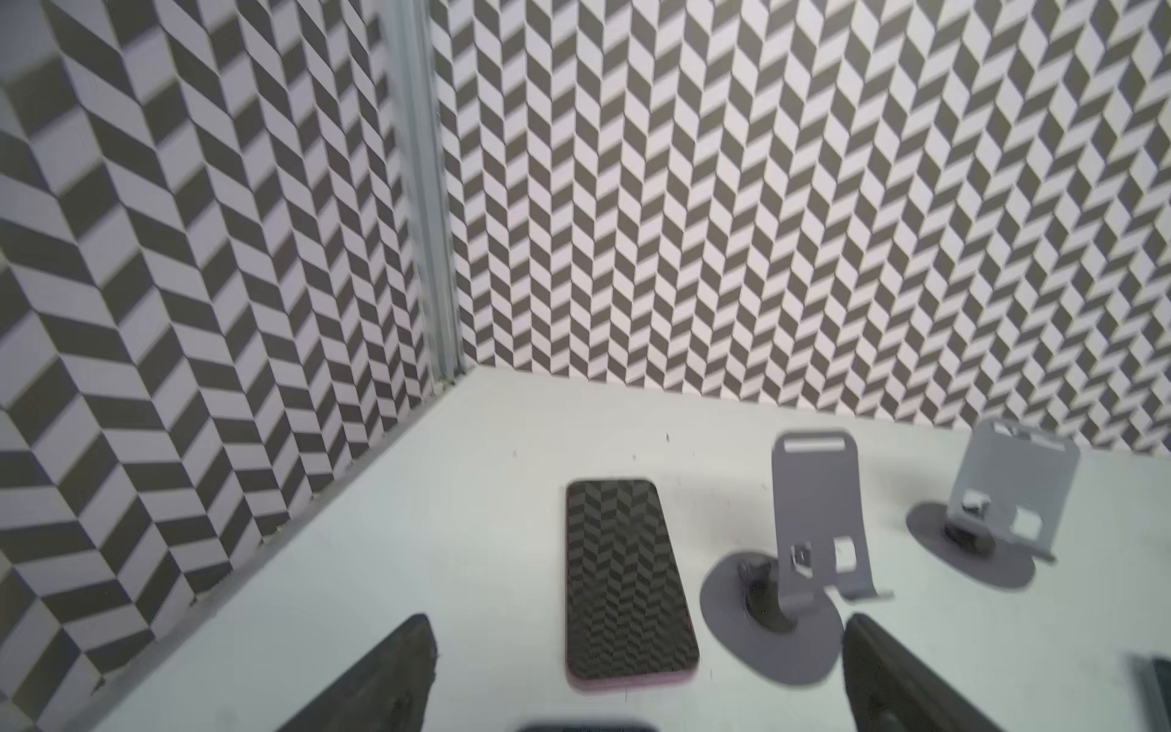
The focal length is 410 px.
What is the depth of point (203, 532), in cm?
27.8
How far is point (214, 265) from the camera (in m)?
0.26
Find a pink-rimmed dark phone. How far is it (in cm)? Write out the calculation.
Position in the image: (624, 583)
Opposite edges: (617, 479), (634, 684)
Size in the image = sqrt((634 - 617)**2 + (684 - 479)**2) = 206 px
True size ~ 14.3 cm
Distance = focal length * true size / size in the image = 410 * 14.3 / 206 = 28.5 cm
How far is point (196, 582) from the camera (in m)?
0.28
